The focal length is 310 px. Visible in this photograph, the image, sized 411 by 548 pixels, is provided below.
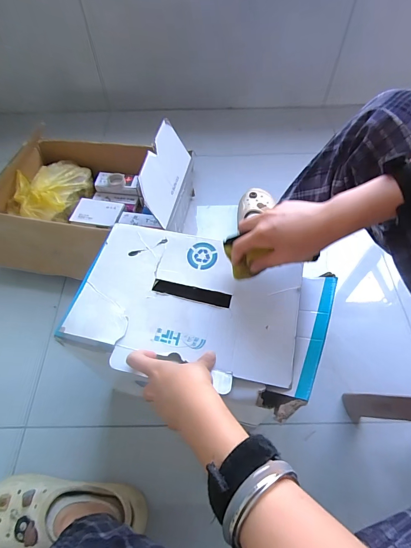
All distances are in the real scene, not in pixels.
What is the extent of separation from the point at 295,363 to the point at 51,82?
1.256 meters

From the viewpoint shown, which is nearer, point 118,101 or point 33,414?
point 33,414

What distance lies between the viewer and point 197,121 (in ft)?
3.907

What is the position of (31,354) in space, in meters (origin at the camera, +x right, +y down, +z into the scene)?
(-0.387, 0.179, 0.696)

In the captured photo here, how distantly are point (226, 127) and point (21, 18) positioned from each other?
725 millimetres

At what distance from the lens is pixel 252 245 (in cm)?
36.3

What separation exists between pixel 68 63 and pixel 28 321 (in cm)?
89.5

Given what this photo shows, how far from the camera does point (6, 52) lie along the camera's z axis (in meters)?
1.017

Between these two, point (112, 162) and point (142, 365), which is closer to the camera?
point (142, 365)

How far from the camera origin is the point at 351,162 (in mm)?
425

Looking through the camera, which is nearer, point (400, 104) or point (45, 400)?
point (400, 104)

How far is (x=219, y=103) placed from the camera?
1213 mm

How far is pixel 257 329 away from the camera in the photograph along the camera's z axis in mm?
410

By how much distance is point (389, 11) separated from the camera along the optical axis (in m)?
0.984

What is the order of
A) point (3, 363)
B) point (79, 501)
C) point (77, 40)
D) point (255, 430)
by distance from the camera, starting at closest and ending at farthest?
point (79, 501) < point (255, 430) < point (3, 363) < point (77, 40)

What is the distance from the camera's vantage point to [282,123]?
1.183 meters

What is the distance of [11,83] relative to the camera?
3.574 ft

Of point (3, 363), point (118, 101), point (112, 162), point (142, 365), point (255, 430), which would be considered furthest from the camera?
point (118, 101)

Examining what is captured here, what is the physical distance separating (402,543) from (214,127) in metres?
1.259

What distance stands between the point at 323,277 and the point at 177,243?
218 mm

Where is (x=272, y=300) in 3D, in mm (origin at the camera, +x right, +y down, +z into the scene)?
(91, 36, 425)

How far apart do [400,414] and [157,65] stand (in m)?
1.232

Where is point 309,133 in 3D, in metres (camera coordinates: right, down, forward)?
(0.352, -0.477, 1.056)
